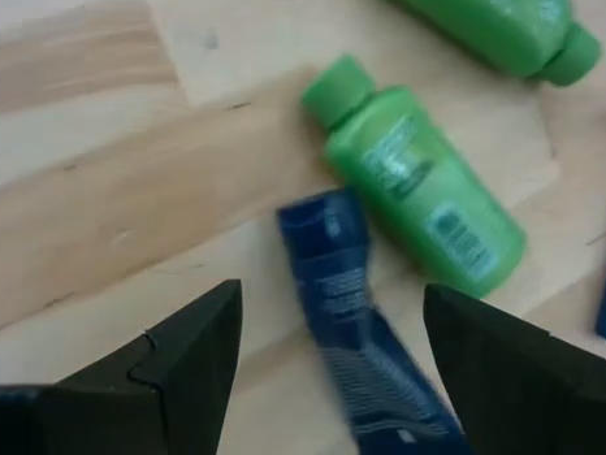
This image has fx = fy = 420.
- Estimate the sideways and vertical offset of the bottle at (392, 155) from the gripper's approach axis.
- Right 2cm, up 3cm
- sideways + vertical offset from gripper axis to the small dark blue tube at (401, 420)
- Right 2cm, down 5cm
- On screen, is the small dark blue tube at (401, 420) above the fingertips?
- No
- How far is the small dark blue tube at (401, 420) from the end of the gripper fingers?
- Approximately 6cm
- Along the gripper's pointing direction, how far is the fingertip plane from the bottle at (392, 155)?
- Approximately 4cm
